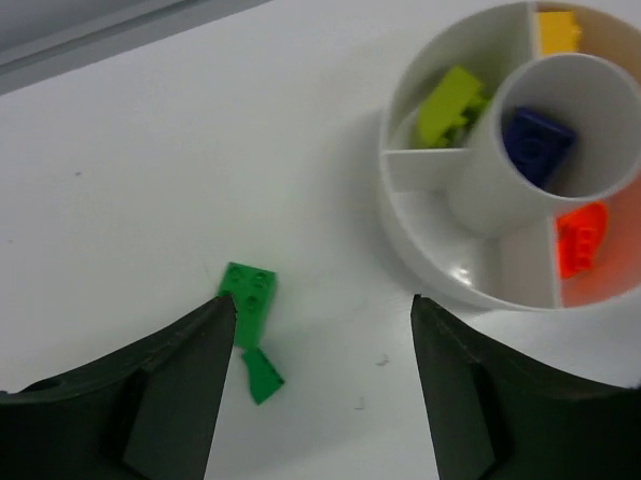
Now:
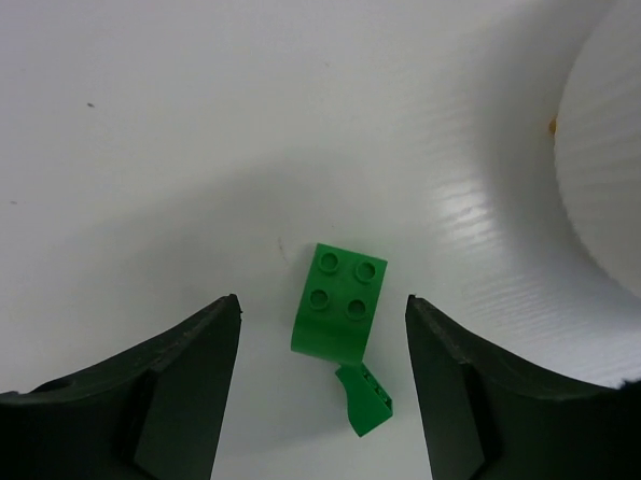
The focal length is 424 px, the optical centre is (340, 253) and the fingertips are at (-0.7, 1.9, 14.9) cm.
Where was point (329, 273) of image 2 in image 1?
[234, 281]
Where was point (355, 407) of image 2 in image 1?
[254, 382]
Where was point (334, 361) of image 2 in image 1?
[240, 347]
